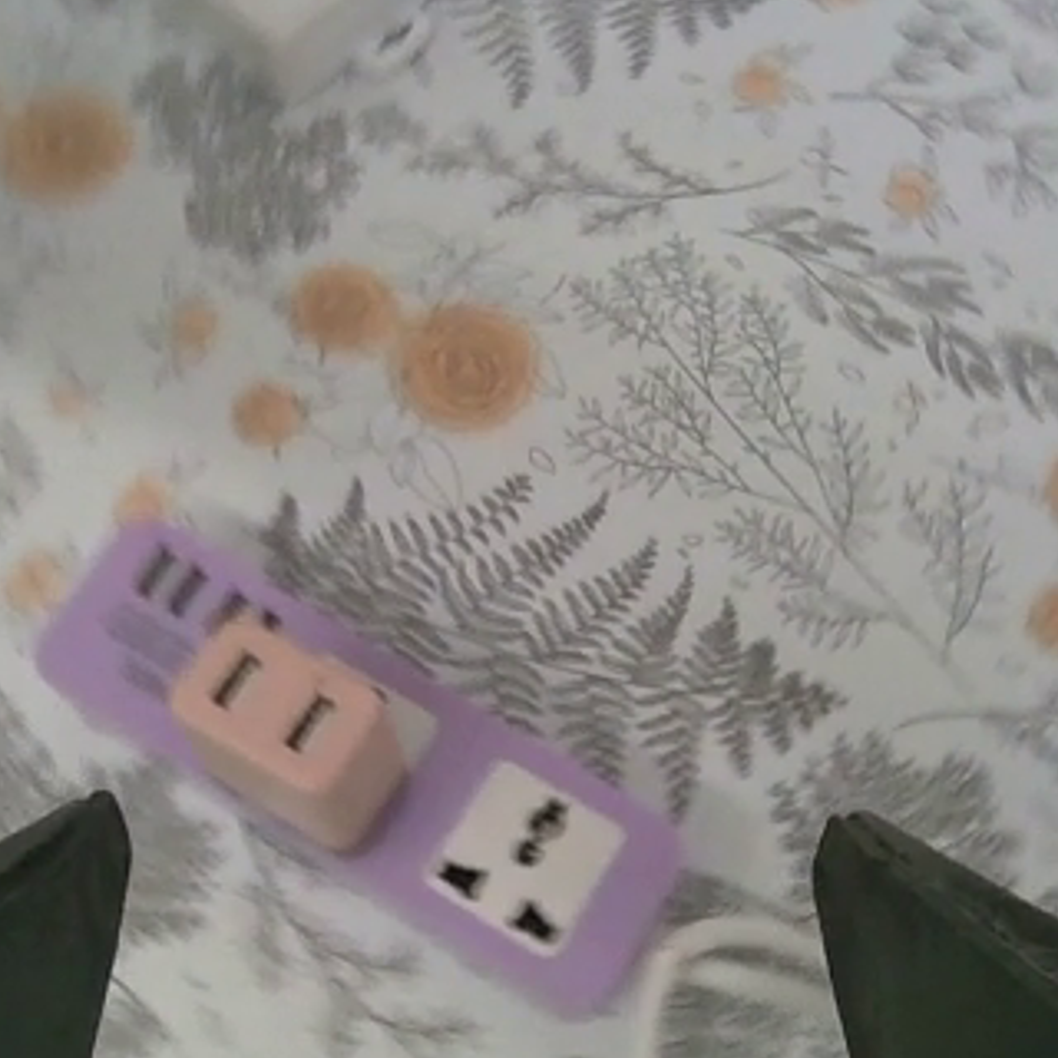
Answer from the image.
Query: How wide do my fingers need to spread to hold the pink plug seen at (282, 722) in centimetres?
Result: 4.9
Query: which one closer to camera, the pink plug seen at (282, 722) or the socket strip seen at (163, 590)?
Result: pink plug
